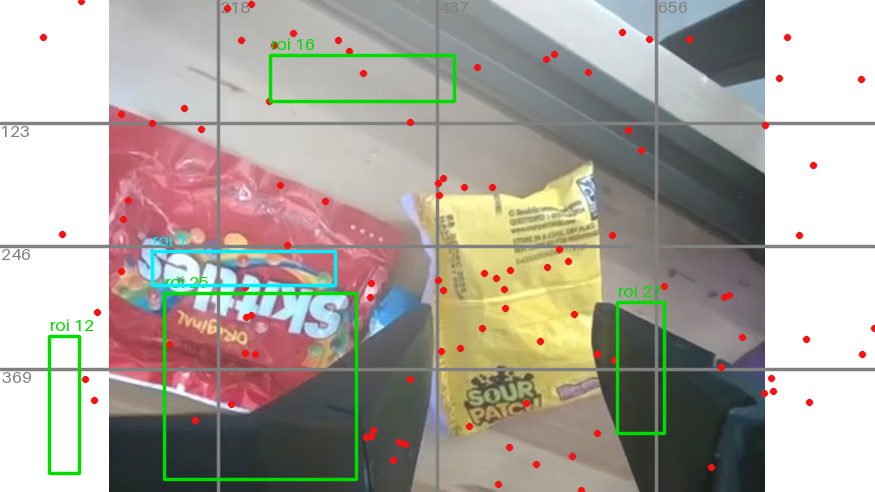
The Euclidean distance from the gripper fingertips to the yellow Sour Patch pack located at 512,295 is 1.8 cm.
